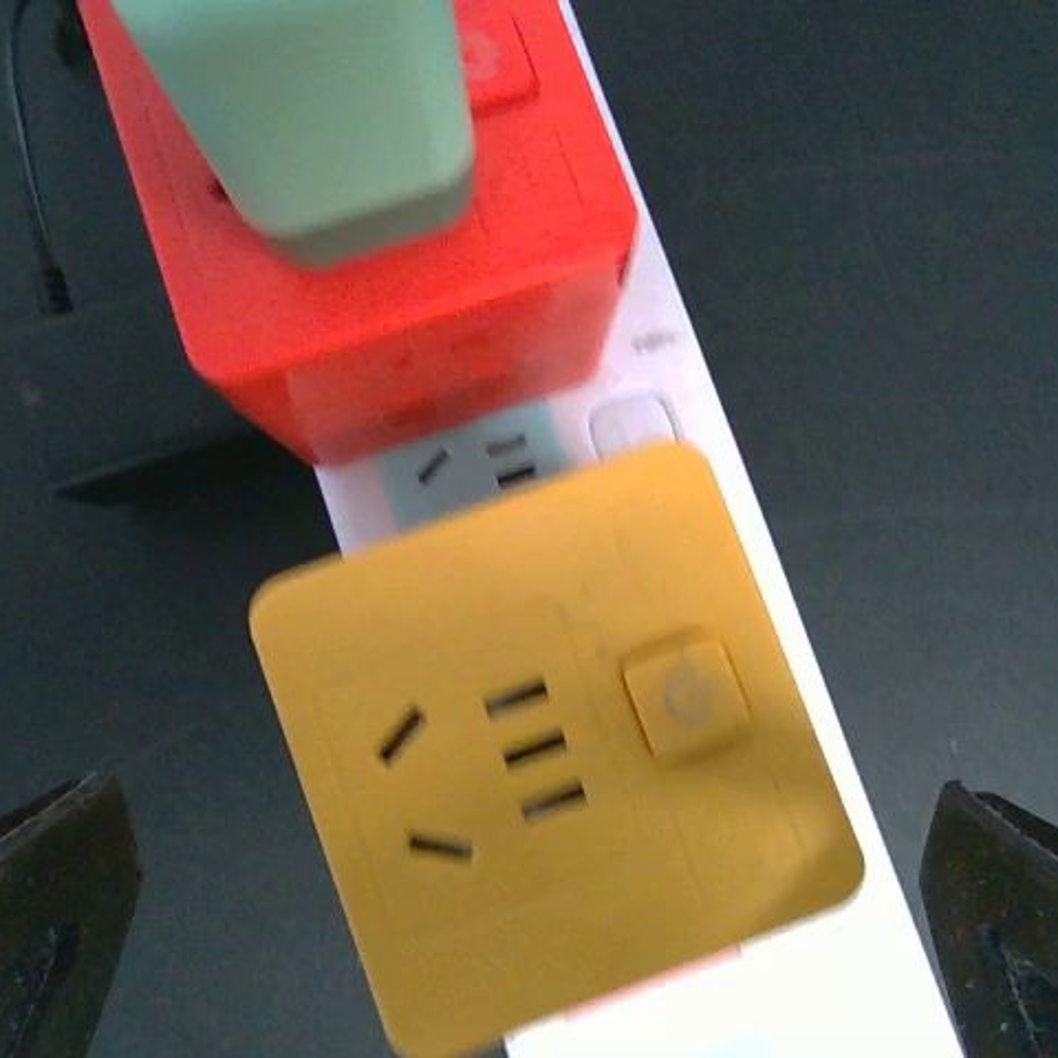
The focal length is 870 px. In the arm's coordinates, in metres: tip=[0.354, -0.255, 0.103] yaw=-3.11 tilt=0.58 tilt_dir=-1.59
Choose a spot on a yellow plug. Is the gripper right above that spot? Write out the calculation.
Yellow plug: at (560, 741)
Spot straight below the gripper: (531, 828)
Offset right in the picture ≈ 0.003 m
Offset up in the picture ≈ 0.010 m
Picture right, in the arm's axes = (cos(yaw), sin(yaw)) = (cos(-3.11), sin(-3.11)) = (-1.000, -0.032)
Picture up, in the arm's axes = (-sin(yaw), cos(yaw)) = (0.032, -1.000)
Move = offset right × picture right + offset up × picture up = 0.003 × (-1.000, -0.032) + 0.010 × (0.032, -1.000) = (-0.003, -0.010) m
Goal = tip + move = (0.354, -0.255) + (-0.003, -0.010) = (0.351, -0.265) m
Distance to move = √((-0.003)² + (-0.010)²) = 0.010 m
Lined up (within 0.02 m)? 0.010 < 0.02, so yes
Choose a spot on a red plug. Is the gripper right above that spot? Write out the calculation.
Red plug: at (413, 287)
Spot straight below the gripper: (531, 828)
Offset right in the picture ≈ -0.015 m
Offset up in the picture ≈ 0.065 m
Picture right, in the arm's axes = (cos(yaw), sin(yaw)) = (cos(-3.11), sin(-3.11)) = (-1.000, -0.032)
Picture up, in the arm's axes = (-sin(yaw), cos(yaw)) = (0.032, -1.000)
Move = offset right × picture right + offset up × picture up = -0.015 × (-1.000, -0.032) + 0.065 × (0.032, -1.000) = (0.017, -0.065) m
Goal = tip + move = (0.354, -0.255) + (0.017, -0.065) = (0.371, -0.320) m
Distance to move = √(0.017² + (-0.065)²) = 0.067 m
Lined up (within 0.02 m)? 0.067 ≥ 0.02, so no
